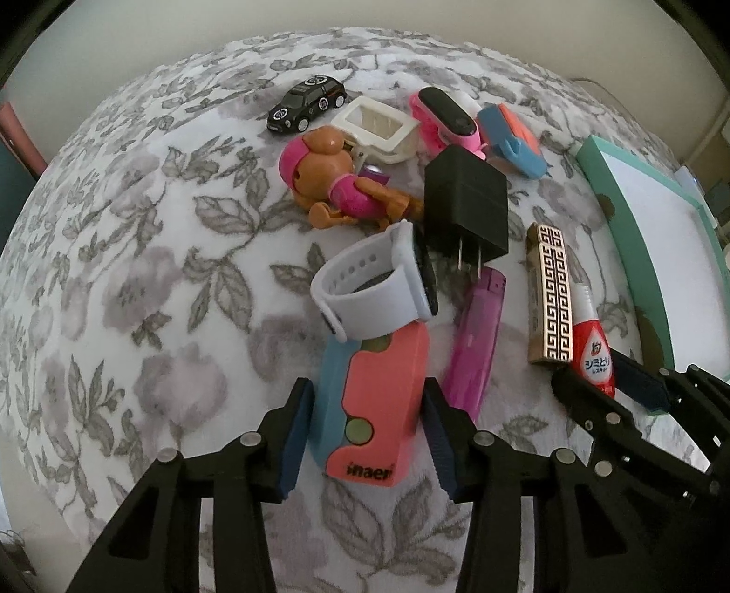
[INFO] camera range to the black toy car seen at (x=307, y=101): 17.6 cm.
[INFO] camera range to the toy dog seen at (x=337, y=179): 12.9 cm.
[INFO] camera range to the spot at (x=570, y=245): 15.4 cm.
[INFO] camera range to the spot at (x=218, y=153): 18.3 cm.
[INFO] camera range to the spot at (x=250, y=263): 14.6 cm.
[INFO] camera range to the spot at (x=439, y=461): 7.9 cm.
